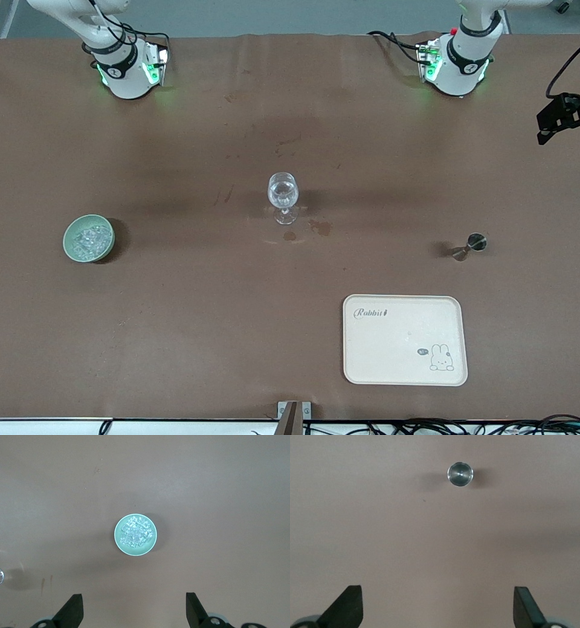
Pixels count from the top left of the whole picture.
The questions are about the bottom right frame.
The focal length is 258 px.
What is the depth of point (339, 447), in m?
0.60
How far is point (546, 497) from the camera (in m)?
0.60
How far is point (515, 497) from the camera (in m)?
0.60
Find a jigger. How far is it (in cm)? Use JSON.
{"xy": [461, 473], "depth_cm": 59.7}
